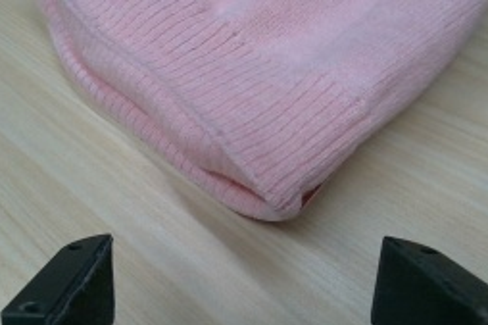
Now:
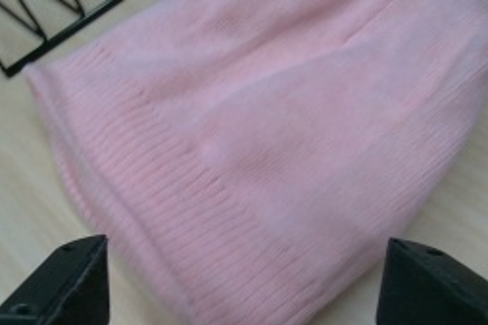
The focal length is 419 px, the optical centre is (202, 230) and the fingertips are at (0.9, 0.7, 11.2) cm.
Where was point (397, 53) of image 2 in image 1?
out of view
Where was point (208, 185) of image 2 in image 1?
[227, 40]
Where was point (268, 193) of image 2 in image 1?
[293, 44]
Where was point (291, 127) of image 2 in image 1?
out of view
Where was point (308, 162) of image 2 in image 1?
[335, 11]
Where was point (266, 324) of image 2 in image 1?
[309, 146]
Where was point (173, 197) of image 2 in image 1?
[190, 53]
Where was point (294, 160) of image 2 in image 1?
[320, 10]
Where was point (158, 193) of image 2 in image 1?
[173, 50]
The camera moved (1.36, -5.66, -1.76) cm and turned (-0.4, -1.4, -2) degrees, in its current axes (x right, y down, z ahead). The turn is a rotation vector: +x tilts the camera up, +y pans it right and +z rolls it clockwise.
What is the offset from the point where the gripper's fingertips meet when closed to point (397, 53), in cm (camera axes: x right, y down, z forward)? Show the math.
Match in image 1: out of view, so can't triangulate
Depth by eye ≈ 19.5 cm
Right of the camera = (x - centre x) * depth / focal length = (397 - 202) * 19.5 / 419 = 9.1 cm
Down from the camera = (y - centre y) * depth / focal length = (53 - 230) * 19.5 / 419 = -8.2 cm
Offset = (right, down, depth) - fingertips = (9.1, -8.2, 19.5) - (0.9, 0.7, 11.2) = (8.2, -8.9, 8.3) cm
Would the fingertips close on that exact spot? no
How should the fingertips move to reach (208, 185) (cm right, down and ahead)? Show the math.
Match in image 1: (227, 40)
Lens distortion: small
With the camera's turn undone = (227, 40) rotated by (0.4, 1.4, 2) degrees = (244, 37)
Parallax in y = 37 - 185 = -148 px
Pixels from centre = 37 - 230 = -193 px
Depth = (focal length * move down - pixels from centre * move ahead) / parallax = (419 * (-5.66) - (-193) * (-1.76)) / (-148) = (-2371.54 - 339.68) / (-148) = -2711.22 / (-148) = 18.3 cm
Right of the camera = (x - centre x) * depth / focal length = (208 - 202) * 18.3 / 419 = 0.3 cm
Down from the camera = (y - centre y) * depth / focal length = (185 - 230) * 18.3 / 419 = -2.0 cm
Offset = (right, down, depth) - fingertips = (0.3, -2.0, 18.3) - (0.9, 0.7, 11.2) = (-0.6, -2.7, 7.1) cm
Would the fingertips close on that exact spot? no
